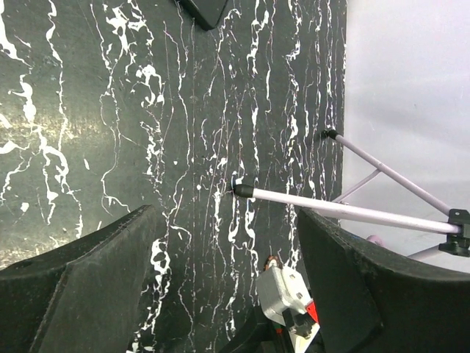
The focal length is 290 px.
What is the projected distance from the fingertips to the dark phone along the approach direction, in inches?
11.7 in

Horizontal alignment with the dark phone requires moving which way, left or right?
Left

